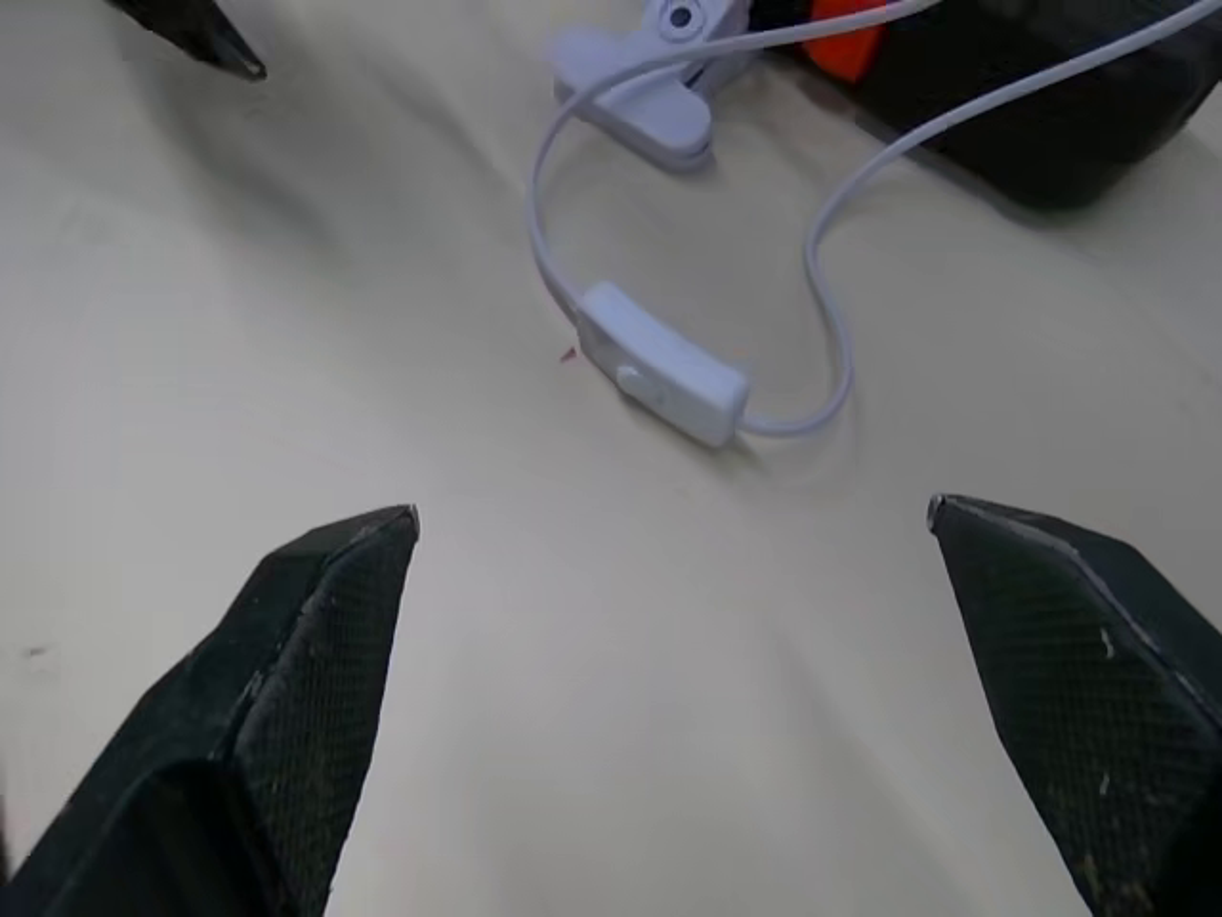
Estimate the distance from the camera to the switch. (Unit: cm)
22.8 cm from the camera.
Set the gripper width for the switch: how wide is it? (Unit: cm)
I'd put it at 2.4 cm.
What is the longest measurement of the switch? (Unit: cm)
I make the switch about 6.1 cm.
